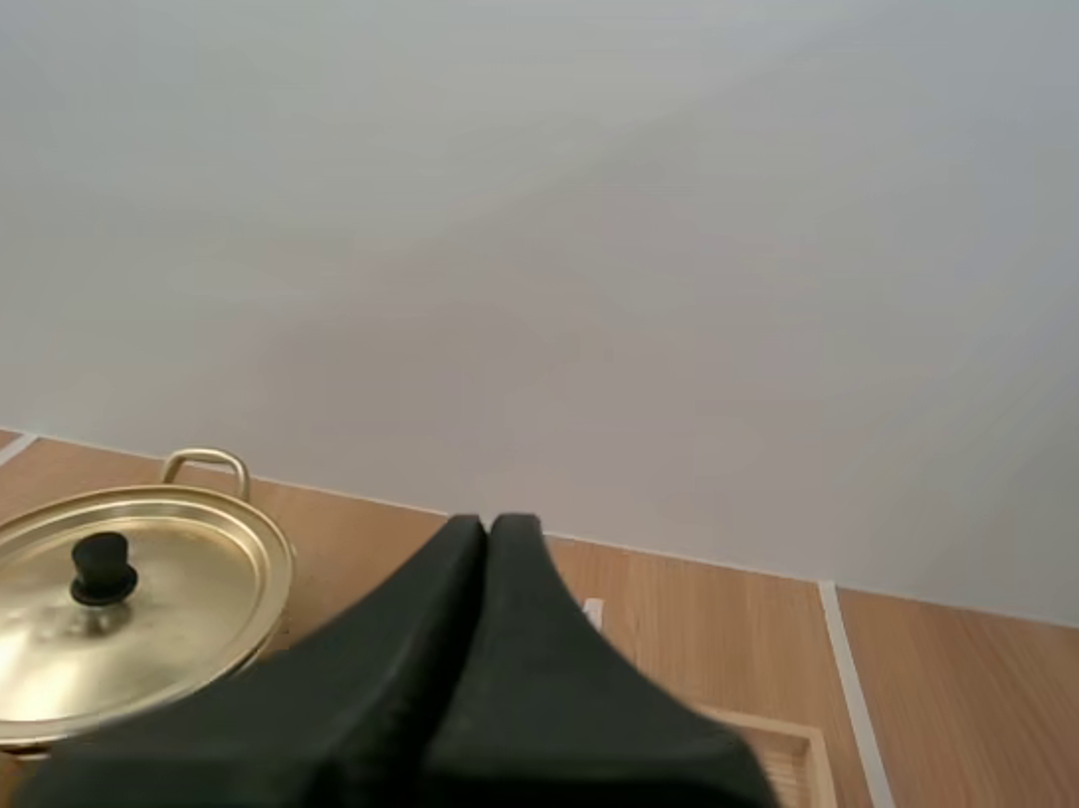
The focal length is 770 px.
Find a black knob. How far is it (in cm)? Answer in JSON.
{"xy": [105, 579], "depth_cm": 35.6}
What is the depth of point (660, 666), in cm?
46.6
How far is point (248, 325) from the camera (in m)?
0.533
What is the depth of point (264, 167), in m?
0.486
